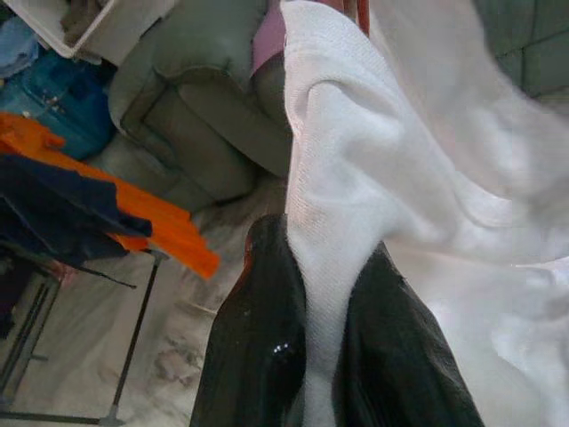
[request] Tell me the distance from the camera to pixel 352,251. Measure in centimeters. Leave out the unit.
[reply] 7
[request] Distance from camera to pixel 107,51: does it exceed 200 cm?
[reply] no
[request] How much is the distance from pixel 352,251 to pixel 392,110 (centimeters)? Leave out the unit.
[reply] 5
[request] How far are pixel 308,149 and pixel 140,14 from each other (centimeters)? Leave out the unit.
[reply] 104
[request] Compute the depth of pixel 508,14 in camera coordinates. Measure in centimeters. Leave out the unit.
[reply] 64
